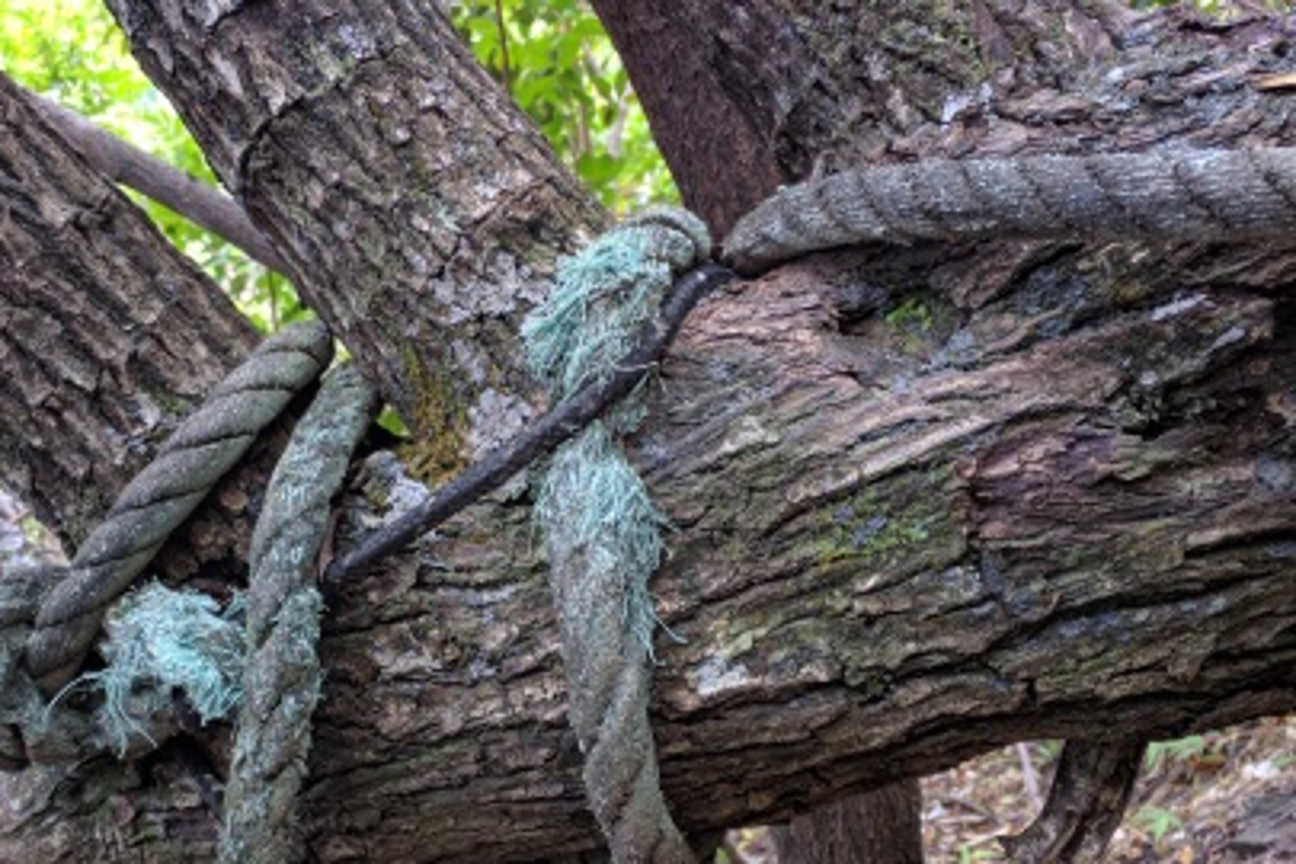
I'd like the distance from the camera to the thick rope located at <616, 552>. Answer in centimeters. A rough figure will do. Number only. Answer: 72
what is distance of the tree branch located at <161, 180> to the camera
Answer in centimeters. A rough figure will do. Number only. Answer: 126
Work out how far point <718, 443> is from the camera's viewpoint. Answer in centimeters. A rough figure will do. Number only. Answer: 73
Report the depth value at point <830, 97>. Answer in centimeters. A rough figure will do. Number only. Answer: 82
